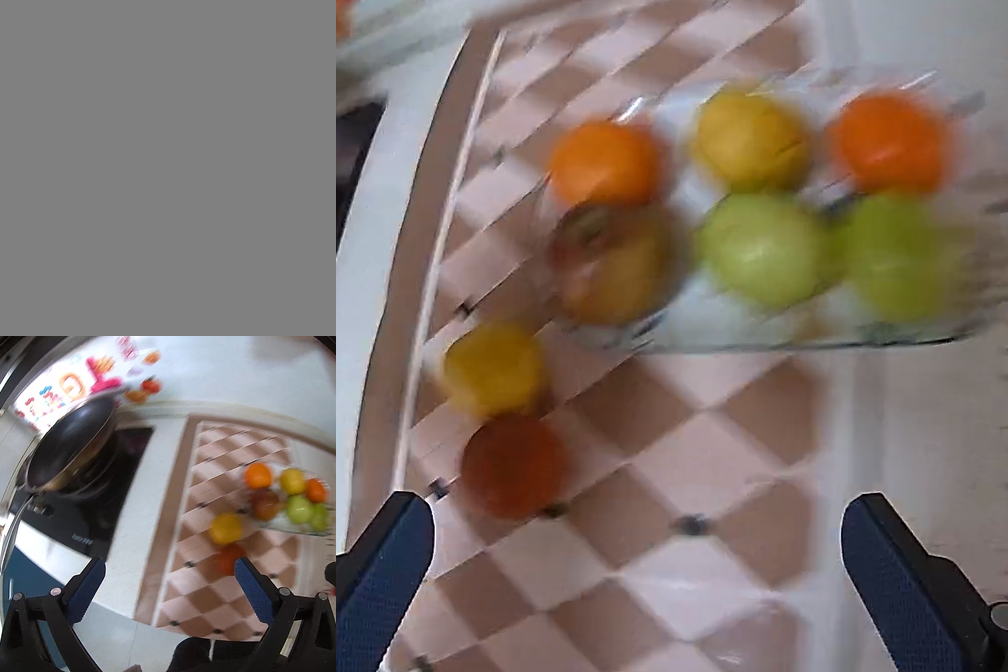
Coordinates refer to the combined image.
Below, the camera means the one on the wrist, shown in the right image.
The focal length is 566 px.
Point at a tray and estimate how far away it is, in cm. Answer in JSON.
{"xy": [778, 333], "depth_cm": 26.0}
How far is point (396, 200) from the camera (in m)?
0.433
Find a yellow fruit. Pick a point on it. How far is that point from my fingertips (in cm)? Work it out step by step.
Where the fingertips would meet: pixel (640, 500), depth ≈ 12.9 cm
Yellow fruit: pixel (494, 366), depth ≈ 28.6 cm
Ahead = object depth - fingertip depth = 28.6 - 12.9 = 15.7 cm
Right of the fingertips ≈ -7.4 cm
Down from the fingertips ≈ -2.5 cm
Straight-line distance = sqrt(ahead^2 + right^2 + down^2) = sqrt(15.7^2 + (-7.4)^2 + (-2.5)^2) = 17.5 cm
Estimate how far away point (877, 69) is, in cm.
30.2
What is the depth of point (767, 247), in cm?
23.8
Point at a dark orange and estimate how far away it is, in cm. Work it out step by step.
Pixel: (514, 464)
Edges: (471, 504), (555, 431)
Apparent size = sqrt((555 - 471)^2 + (504 - 431)^2) = 111 px
True size ≈ 5.7 cm
Depth = focal length * true size / apparent size = 566 * 5.7 / 111 = 29.1 cm
